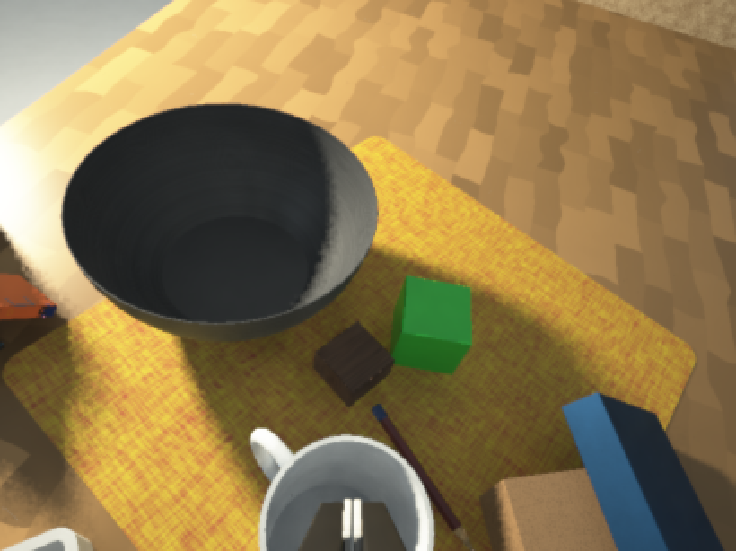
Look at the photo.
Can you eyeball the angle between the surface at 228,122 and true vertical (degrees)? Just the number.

12

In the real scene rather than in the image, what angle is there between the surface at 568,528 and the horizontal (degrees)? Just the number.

0

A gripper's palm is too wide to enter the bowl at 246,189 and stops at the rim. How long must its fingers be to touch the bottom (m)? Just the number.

0.097

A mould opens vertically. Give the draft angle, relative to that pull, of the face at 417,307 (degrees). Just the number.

90

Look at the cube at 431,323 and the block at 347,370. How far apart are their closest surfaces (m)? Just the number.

0.007

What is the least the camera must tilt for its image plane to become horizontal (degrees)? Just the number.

37

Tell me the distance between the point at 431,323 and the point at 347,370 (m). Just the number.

0.077

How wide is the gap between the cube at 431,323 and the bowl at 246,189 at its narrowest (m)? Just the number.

0.042

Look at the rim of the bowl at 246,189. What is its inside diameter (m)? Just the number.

0.235

